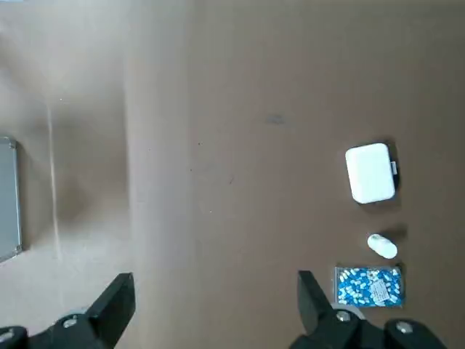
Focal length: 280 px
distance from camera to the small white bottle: 21 inches
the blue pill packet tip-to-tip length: 6 inches
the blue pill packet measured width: 3 inches
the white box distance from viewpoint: 21 inches
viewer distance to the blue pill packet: 22 inches
